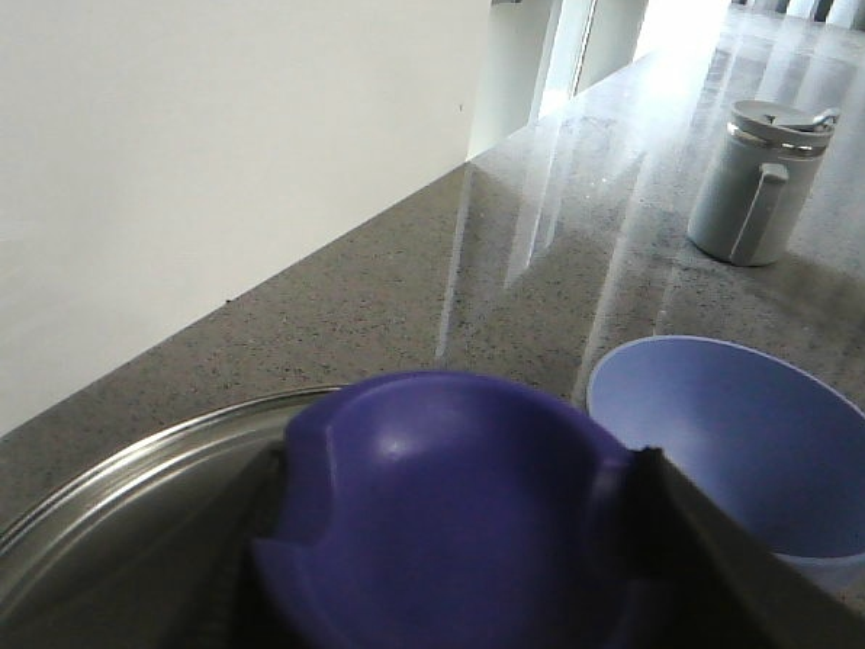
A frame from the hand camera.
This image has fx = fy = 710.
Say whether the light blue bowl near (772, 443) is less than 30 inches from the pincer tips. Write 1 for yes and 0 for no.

1

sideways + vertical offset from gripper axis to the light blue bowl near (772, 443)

6.9 inches to the right; 5.8 inches down

